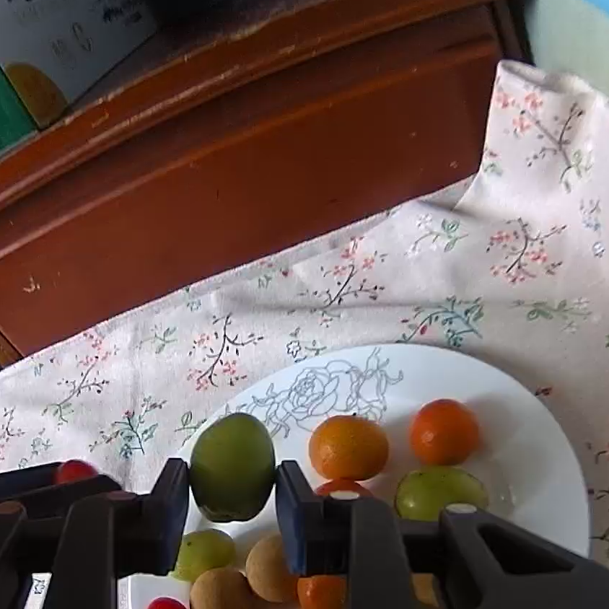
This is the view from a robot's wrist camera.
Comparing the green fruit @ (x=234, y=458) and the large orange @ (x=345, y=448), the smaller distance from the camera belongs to the green fruit.
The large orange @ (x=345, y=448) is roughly 0.035 m across.
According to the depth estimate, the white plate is 0.195 m from the camera.
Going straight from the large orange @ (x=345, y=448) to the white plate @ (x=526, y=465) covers 0.078 m.
